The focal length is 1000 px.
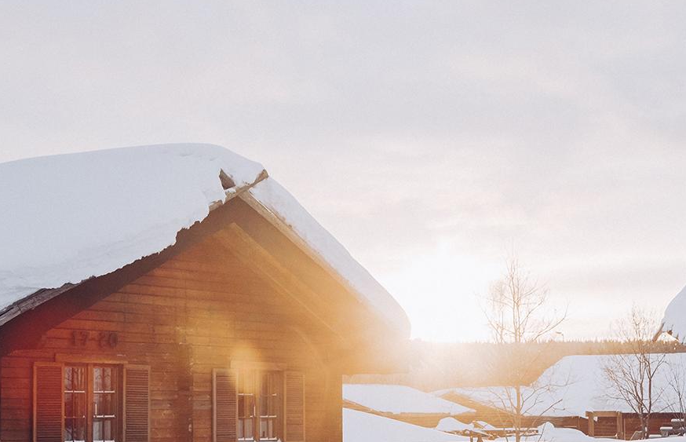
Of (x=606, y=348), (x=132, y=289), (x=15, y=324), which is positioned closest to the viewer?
(x=15, y=324)

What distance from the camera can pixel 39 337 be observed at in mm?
14096

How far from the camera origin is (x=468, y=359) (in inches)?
2863

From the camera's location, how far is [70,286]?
1254cm

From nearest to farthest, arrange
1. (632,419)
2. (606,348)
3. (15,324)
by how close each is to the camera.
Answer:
(15,324) < (632,419) < (606,348)

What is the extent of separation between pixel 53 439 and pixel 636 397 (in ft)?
93.6

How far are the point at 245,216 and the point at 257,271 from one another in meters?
1.54

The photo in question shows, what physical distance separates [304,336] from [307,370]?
0.65 metres

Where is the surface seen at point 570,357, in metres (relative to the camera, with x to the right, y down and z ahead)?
(11.65, 7.00, 51.19)

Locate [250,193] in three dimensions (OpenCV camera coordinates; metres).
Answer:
(-1.38, -0.41, 15.00)

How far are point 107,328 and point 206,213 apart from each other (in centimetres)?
291

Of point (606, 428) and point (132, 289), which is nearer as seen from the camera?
point (132, 289)

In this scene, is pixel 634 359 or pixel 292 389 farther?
pixel 634 359

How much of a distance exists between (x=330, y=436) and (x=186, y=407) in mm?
3151

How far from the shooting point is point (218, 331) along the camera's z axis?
651 inches

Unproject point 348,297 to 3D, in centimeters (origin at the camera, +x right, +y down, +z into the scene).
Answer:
(8, 125, 1641)

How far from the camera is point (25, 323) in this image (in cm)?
1358

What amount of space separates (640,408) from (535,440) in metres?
8.29

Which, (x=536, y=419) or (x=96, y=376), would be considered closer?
(x=96, y=376)

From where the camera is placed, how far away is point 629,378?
41690 millimetres

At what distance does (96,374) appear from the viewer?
15.3 m

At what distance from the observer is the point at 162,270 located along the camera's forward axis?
16.0m

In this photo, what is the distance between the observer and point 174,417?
628 inches
